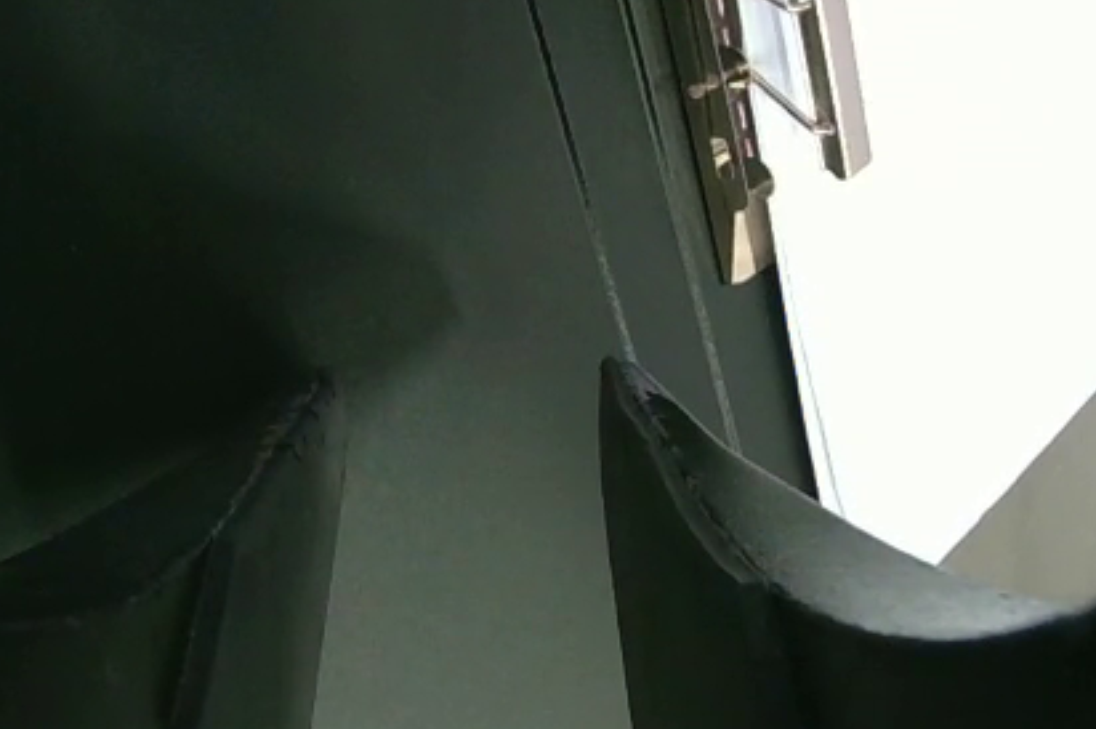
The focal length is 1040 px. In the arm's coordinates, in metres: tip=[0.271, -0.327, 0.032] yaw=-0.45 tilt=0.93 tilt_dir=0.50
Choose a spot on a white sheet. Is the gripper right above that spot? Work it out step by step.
White sheet: pixel (1046, 198)
Going straight down, the gripper lands at: (409, 366)
Offset right in the image ≈ 0.201 m
Offset up in the image ≈ 0.012 m
Image right, in the arm's axes = (cos(yaw), sin(yaw)) = (cos(-0.45), sin(-0.45)) = (0.900, -0.435)
Image up, in the arm's axes = (-sin(yaw), cos(yaw)) = (0.435, 0.900)
Move = offset right × image right + offset up × image up = 0.201 × (0.900, -0.435) + 0.012 × (0.435, 0.900) = (0.186, -0.077) m
Target = tip + move = (0.271, -0.327) + (0.186, -0.077) = (0.457, -0.404) m
Length of the move = √(0.186² + (-0.077)²) = 0.201 m
Lined up (within 0.02 m)? 0.201 ≥ 0.02, so no
